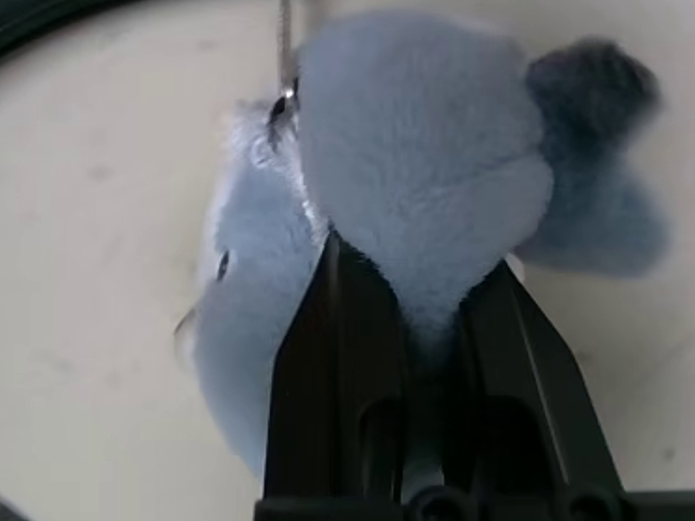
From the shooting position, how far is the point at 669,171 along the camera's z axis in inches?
7.09

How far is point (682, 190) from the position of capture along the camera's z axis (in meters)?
0.182

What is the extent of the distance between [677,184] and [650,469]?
0.082 m

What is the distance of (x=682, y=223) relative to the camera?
18.5 cm

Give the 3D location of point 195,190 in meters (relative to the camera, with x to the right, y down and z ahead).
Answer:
(-0.036, -0.017, 0.176)

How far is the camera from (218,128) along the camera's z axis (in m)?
0.172

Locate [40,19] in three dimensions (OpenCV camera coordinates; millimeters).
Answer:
(-68, -53, 161)

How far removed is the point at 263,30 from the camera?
167mm

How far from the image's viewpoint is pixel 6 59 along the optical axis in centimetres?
16.6

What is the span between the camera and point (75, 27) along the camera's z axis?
0.164m

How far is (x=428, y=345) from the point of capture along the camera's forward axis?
111 mm

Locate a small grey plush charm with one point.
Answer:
(407, 186)
